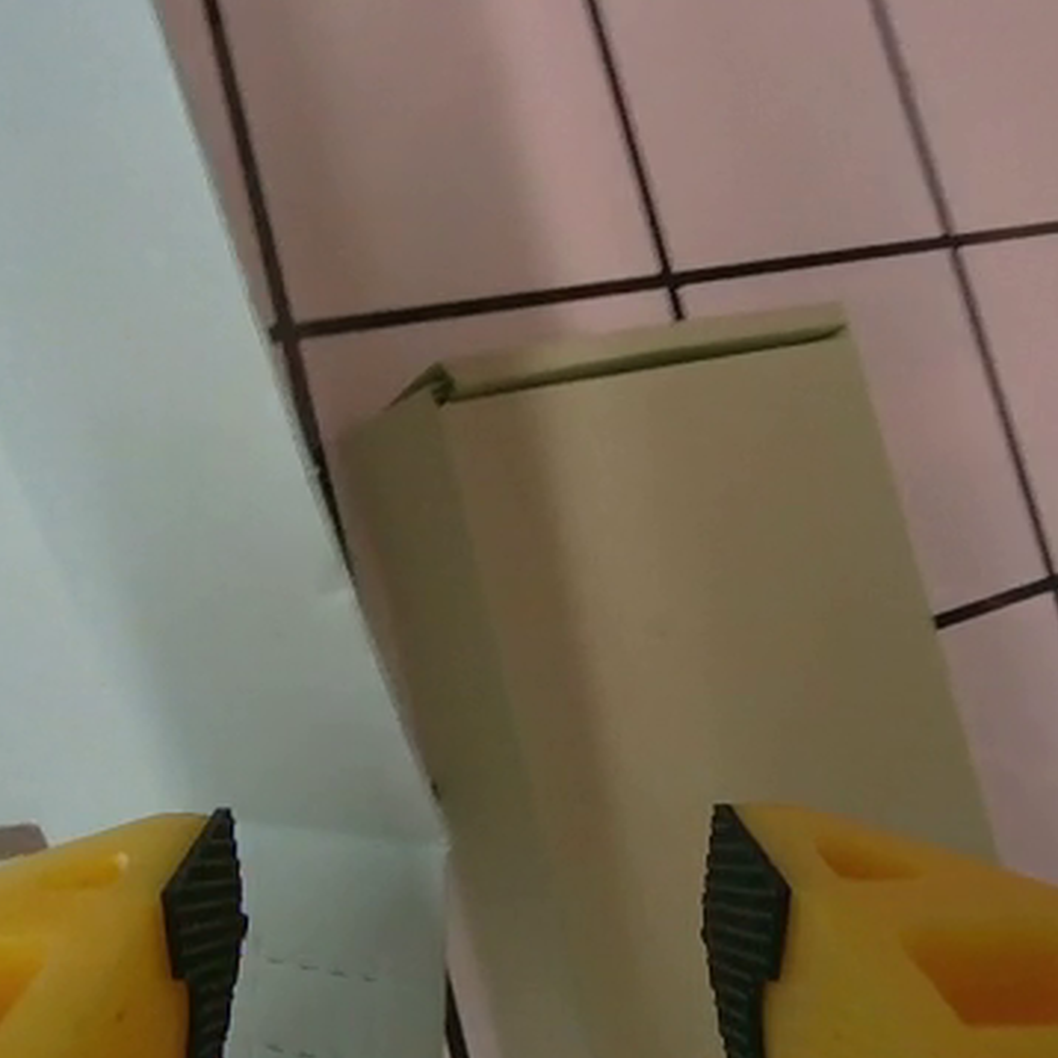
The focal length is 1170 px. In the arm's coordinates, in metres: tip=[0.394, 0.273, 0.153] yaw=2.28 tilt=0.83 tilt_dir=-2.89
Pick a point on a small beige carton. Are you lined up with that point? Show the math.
Small beige carton: pixel (687, 645)
Where the gripper would land if lowered straight down: (142, 817)
Gap right in the image ~ 0.093 m
Gap up in the image ~ 0.030 m
Image right, in the arm's axes = (cos(yaw), sin(yaw)) = (cos(2.28), sin(2.28)) = (-0.651, 0.759)
Image up, in the arm's axes = (-sin(yaw), cos(yaw)) = (-0.759, -0.651)
Move = gap right * image right + gap up * image up = 0.093 * (-0.651, 0.759) + 0.030 * (-0.759, -0.651) = (-0.083, 0.051) m
New position = tip + move = (0.394, 0.273) + (-0.083, 0.051) = (0.311, 0.324) m
Length of the move = sqrt((-0.083)**2 + 0.051**2) = 0.097 m
Lined up (within 0.02 m)? 0.097 >= 0.02, so no
